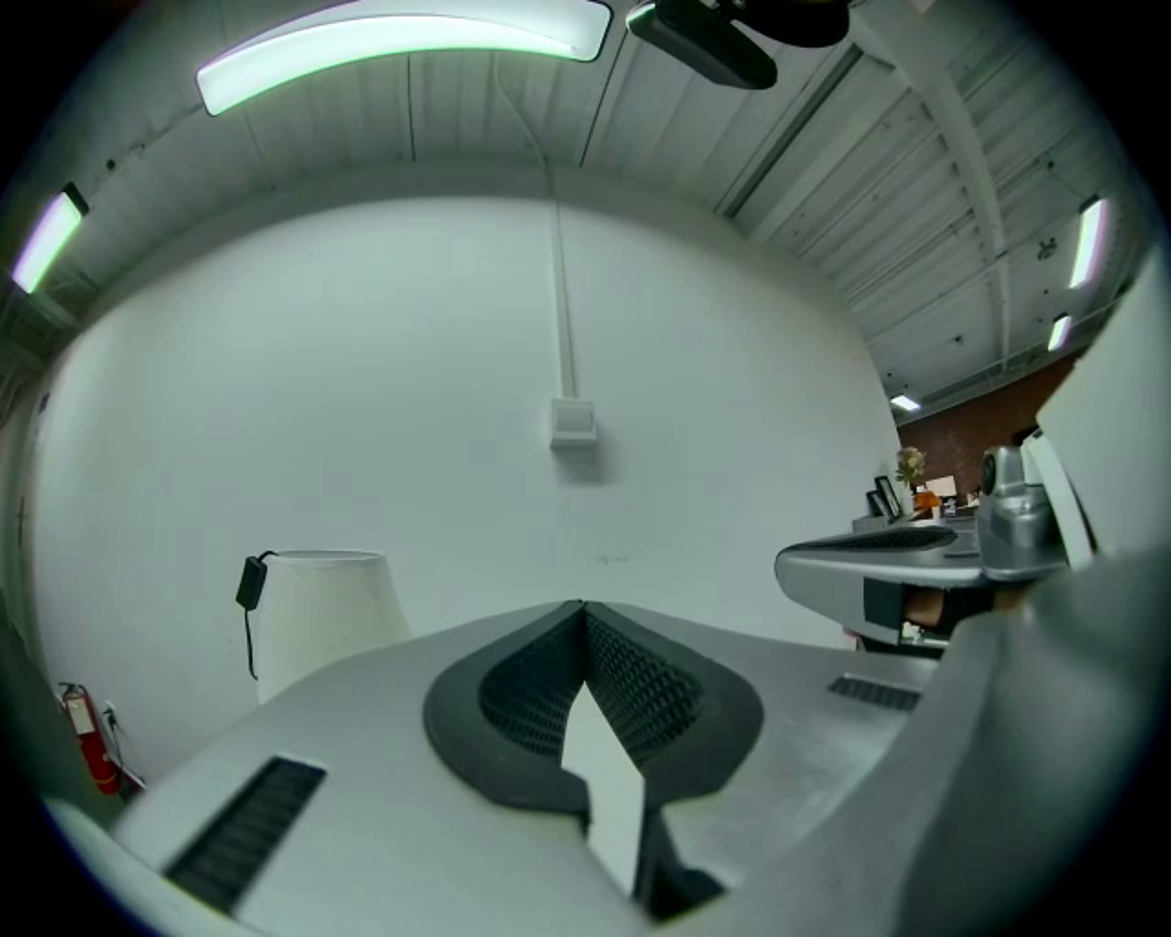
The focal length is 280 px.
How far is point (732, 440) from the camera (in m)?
0.649
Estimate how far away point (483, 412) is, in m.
0.502
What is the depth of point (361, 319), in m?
0.469
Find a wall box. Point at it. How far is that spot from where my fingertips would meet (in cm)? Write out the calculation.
Where the fingertips would meet: at (605, 595), depth ~ 11.0 cm
Wall box: at (573, 423), depth ~ 49.7 cm
Ahead = object depth - fingertip depth = 49.7 - 11.0 = 38.7 cm
Right of the fingertips ~ -3.1 cm
Down from the fingertips ~ -13.5 cm
Total distance = sqrt(ahead**2 + right**2 + down**2) = sqrt(38.7**2 + (-3.1)**2 + (-13.5)**2) = 41.1 cm
